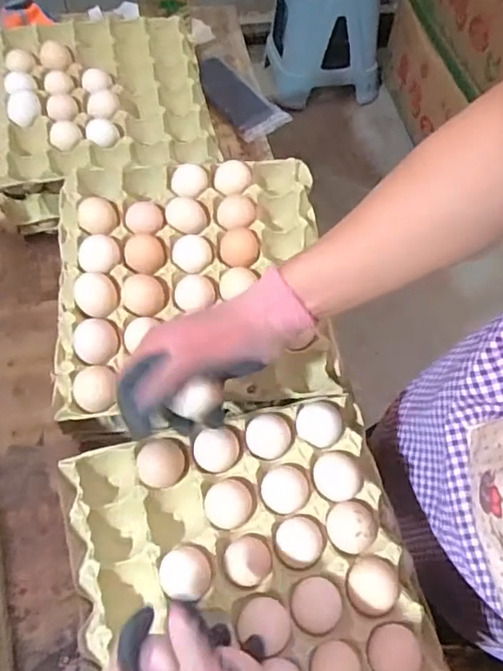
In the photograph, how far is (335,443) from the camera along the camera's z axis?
0.524 meters

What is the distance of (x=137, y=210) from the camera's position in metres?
0.617

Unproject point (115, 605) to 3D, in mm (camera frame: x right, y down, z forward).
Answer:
(-111, 220, 458)

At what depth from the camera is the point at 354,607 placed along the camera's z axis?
462 millimetres

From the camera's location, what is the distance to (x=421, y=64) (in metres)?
1.746

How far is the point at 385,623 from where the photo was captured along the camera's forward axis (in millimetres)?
459

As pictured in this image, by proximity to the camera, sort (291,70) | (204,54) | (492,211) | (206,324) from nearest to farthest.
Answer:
(492,211) → (206,324) → (204,54) → (291,70)

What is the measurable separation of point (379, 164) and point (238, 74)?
1.033 m

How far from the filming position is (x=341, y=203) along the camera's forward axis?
5.894 feet

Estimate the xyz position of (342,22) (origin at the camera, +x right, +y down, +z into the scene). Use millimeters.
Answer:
(289, -995, 1777)

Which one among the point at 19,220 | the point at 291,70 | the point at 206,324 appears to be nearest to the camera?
the point at 206,324

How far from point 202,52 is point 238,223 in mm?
574

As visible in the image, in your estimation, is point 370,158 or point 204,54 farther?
point 370,158

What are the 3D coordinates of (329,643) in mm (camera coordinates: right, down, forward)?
(63, 249, 451)

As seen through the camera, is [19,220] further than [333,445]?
Yes

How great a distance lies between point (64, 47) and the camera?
793mm

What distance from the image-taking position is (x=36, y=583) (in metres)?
0.605

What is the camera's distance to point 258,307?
398mm

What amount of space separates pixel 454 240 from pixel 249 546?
0.301 meters

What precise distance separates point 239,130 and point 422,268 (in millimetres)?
638

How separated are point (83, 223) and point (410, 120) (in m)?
1.628

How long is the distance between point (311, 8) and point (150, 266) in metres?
1.489

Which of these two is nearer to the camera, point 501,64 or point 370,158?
point 501,64
